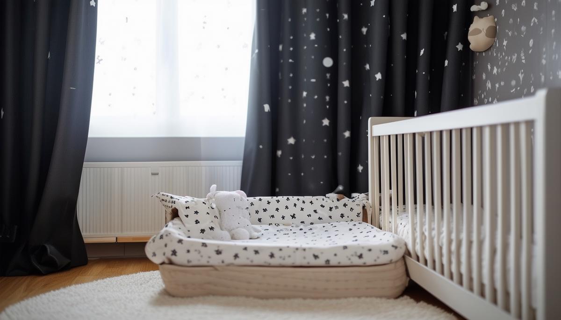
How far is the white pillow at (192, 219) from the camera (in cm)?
192.3
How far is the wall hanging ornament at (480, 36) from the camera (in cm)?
220.9
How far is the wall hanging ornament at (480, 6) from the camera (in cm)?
222.3
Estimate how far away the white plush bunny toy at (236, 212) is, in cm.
200.0
